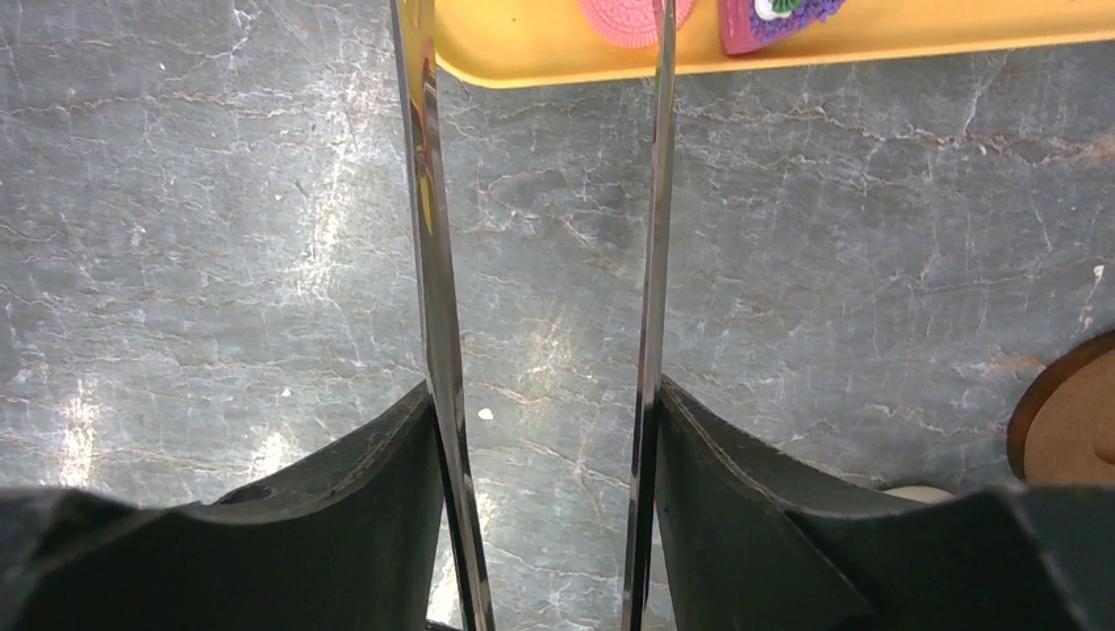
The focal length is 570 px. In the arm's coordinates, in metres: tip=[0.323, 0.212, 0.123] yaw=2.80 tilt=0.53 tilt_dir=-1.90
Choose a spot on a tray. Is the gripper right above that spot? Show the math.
Tray: at (513, 42)
Going straight down, the gripper lands at: (550, 270)
Gap right in the image ≈ -0.013 m
Gap up in the image ≈ 0.091 m
Image right, in the arm's axes = (cos(yaw), sin(yaw)) = (cos(2.80), sin(2.80)) = (-0.942, 0.335)
Image up, in the arm's axes = (-sin(yaw), cos(yaw)) = (-0.335, -0.942)
Move = gap right * image right + gap up * image up = -0.013 * (-0.942, 0.335) + 0.091 * (-0.335, -0.942) = (-0.018, -0.090) m
Goal = tip + move = (0.323, 0.212) + (-0.018, -0.090) = (0.305, 0.122) m
Distance to move = sqrt((-0.018)^2 + (-0.090)^2) = 0.092 m
Lined up (within 0.02 m)? 0.092 >= 0.02, so no
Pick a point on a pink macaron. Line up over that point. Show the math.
Pink macaron: at (629, 32)
Going straight down, the gripper lands at: (550, 270)
Gap right in the image ≈ 0.030 m
Gap up in the image ≈ 0.095 m
Image right, in the arm's axes = (cos(yaw), sin(yaw)) = (cos(2.80), sin(2.80)) = (-0.942, 0.335)
Image up, in the arm's axes = (-sin(yaw), cos(yaw)) = (-0.335, -0.942)
Move = gap right * image right + gap up * image up = 0.030 * (-0.942, 0.335) + 0.095 * (-0.335, -0.942) = (-0.060, -0.079) m
Goal = tip + move = (0.323, 0.212) + (-0.060, -0.079) = (0.263, 0.133) m
Distance to move = sqrt((-0.060)^2 + (-0.079)^2) = 0.099 m
Already lined up (within 0.02 m)? 0.099 >= 0.02, so no
